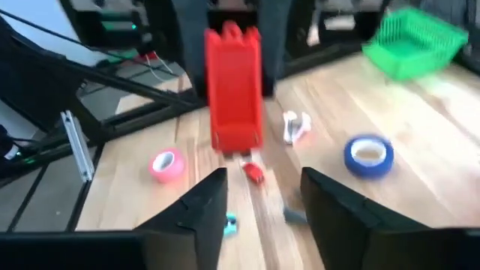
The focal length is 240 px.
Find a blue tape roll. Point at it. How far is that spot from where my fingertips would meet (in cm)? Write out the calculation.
Where the fingertips would meet: pixel (268, 177), depth ≈ 10.9 cm
Blue tape roll: pixel (372, 167), depth ≈ 31.8 cm
Forward = object depth − fingertip depth = 31.8 − 10.9 = 20.9 cm
Right of the fingertips ≈ 15.7 cm
Down from the fingertips ≈ 2.4 cm
Total distance = √(forward² + right² + down²) = √(20.9² + 15.7² + 2.4²) = 26.2 cm
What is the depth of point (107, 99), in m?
2.437
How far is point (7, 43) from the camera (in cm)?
39.3
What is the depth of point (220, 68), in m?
0.076
